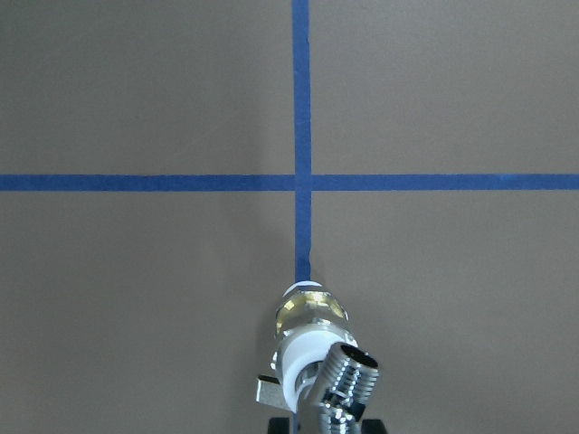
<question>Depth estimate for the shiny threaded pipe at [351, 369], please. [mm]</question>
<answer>approximately 140 millimetres</answer>
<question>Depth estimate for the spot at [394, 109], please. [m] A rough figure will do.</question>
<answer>approximately 0.25 metres</answer>
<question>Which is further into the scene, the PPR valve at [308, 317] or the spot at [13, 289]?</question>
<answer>the spot at [13, 289]</answer>
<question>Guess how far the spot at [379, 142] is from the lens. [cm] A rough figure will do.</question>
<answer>approximately 25 centimetres</answer>
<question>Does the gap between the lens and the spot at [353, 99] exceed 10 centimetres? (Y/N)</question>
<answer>Y</answer>
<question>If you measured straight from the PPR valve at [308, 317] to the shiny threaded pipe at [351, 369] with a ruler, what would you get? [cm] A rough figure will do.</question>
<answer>approximately 7 centimetres</answer>
